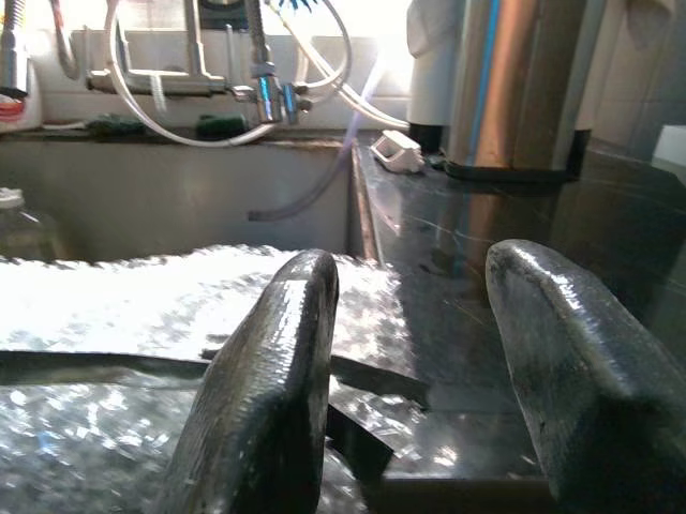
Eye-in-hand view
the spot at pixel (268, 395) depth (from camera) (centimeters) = 5.7
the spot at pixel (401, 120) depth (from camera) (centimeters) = 57.2
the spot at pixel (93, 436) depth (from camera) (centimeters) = 12.2
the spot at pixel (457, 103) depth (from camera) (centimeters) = 38.9
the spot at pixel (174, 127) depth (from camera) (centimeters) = 56.0
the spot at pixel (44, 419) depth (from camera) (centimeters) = 12.4
